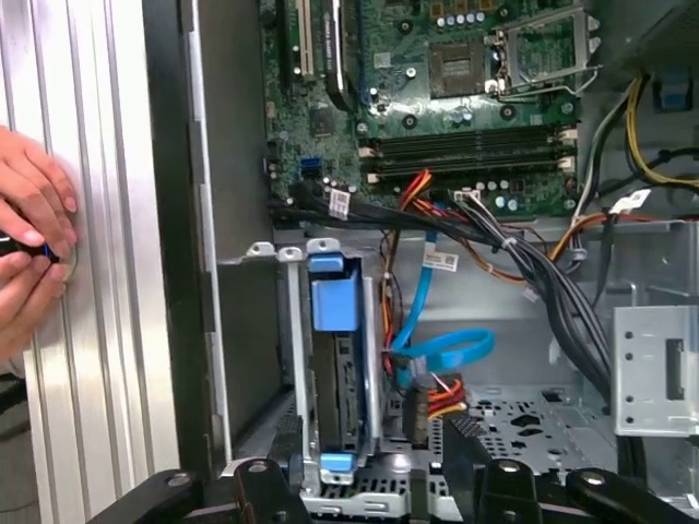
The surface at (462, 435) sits 0.132 m from the camera.
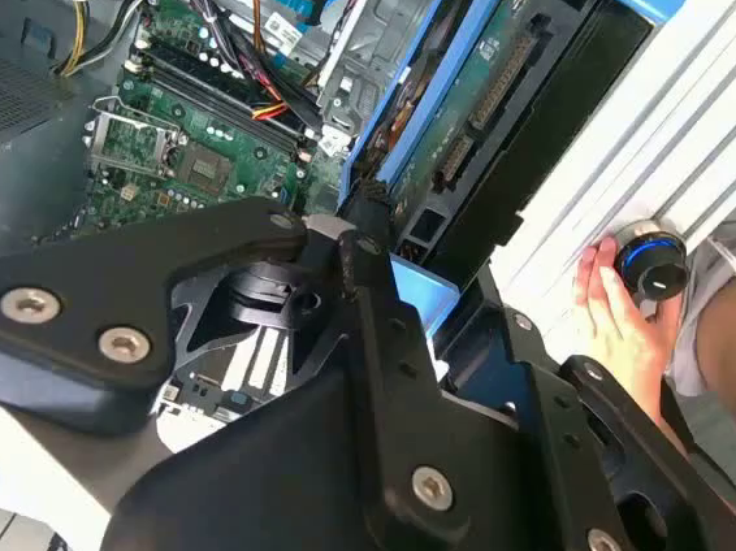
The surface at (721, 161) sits 0.452 m from the camera.
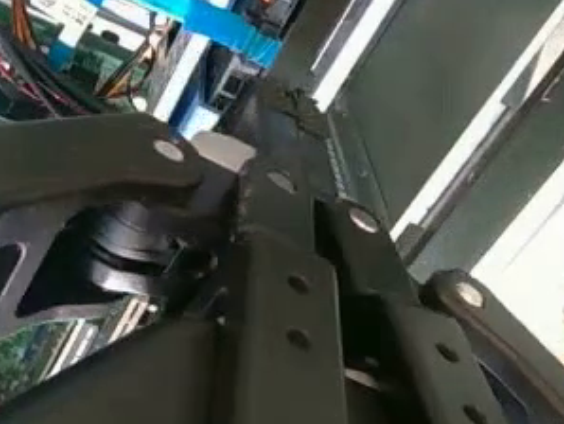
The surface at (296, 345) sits 0.084 m from the camera.
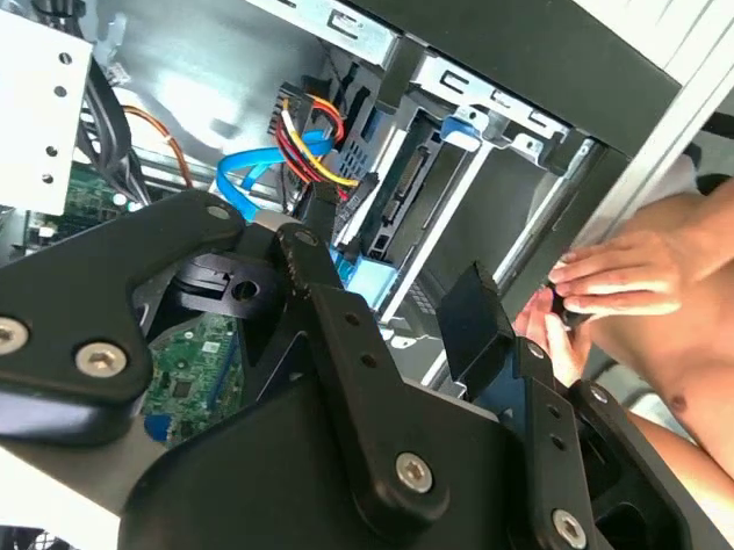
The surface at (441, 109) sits 0.192 m from the camera.
